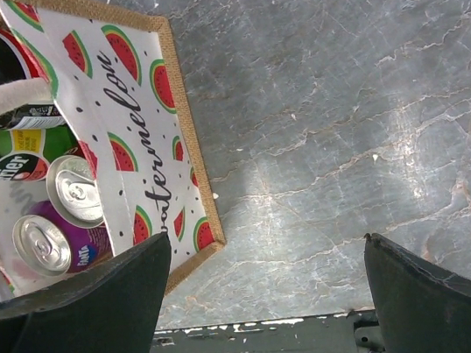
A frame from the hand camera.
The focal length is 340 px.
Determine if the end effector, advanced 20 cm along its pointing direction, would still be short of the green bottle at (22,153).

no

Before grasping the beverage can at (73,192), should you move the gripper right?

no

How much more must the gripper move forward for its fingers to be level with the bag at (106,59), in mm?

148

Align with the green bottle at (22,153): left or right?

left

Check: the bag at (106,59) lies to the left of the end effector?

yes

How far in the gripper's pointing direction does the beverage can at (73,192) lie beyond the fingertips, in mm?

79

